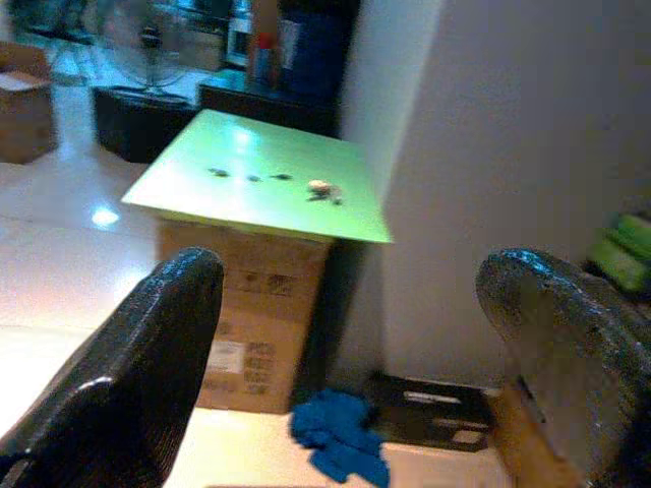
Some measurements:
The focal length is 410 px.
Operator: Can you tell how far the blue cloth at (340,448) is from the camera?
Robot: Looks like 93.5 cm.
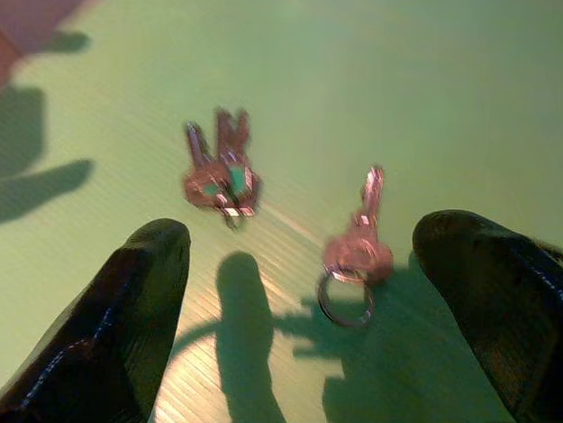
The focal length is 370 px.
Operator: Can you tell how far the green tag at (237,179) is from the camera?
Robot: Looks like 14.7 cm.
